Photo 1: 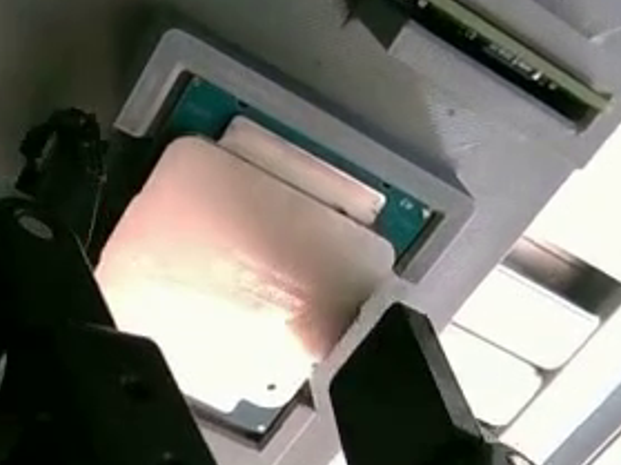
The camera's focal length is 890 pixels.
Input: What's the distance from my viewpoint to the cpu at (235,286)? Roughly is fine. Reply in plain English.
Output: 0.14 meters from the camera.
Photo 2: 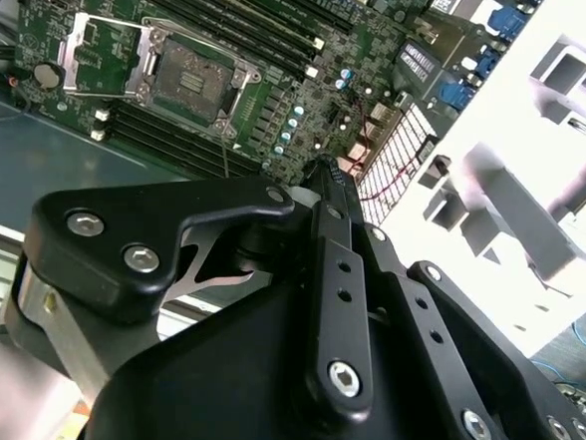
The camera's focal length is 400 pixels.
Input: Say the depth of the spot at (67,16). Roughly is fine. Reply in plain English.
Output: 0.31 meters, roughly.
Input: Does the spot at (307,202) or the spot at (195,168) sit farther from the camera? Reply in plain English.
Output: Looks like the spot at (195,168).
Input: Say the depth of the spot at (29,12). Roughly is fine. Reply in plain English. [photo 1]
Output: Its depth is about 0.14 meters.
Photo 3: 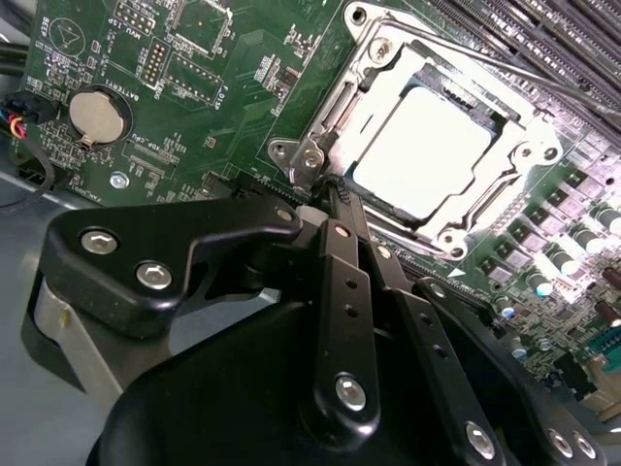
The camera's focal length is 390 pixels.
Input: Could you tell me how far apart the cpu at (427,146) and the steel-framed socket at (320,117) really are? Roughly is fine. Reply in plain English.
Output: Around 0.04 meters, point to point.
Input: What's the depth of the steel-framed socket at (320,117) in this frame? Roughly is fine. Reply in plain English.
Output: Close to 0.15 meters.
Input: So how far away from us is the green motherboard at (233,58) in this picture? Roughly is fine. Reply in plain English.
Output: The green motherboard at (233,58) sits about 0.14 meters away.
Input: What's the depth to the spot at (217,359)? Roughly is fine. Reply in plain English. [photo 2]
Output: Approximately 0.07 meters.
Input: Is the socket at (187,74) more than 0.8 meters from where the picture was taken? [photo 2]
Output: nope
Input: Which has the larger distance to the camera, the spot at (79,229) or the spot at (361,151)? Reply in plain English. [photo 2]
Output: That's the spot at (361,151).
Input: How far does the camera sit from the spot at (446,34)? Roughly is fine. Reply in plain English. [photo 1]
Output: The spot at (446,34) sits about 0.13 meters away.
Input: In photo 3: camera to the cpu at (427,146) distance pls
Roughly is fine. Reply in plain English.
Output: It's roughly 0.15 meters from the lens.
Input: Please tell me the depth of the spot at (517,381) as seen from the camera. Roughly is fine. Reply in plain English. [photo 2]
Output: 0.09 meters from the camera.
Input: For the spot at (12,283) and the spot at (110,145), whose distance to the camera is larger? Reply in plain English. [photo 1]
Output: The spot at (110,145).
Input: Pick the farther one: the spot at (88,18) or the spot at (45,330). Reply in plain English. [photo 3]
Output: That would be the spot at (88,18).
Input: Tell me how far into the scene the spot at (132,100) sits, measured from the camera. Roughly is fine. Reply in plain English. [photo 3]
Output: The depth is 0.15 meters.
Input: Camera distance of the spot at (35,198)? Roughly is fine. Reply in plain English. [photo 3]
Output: The spot at (35,198) sits about 0.14 meters away.
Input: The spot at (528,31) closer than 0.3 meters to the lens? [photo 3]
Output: yep
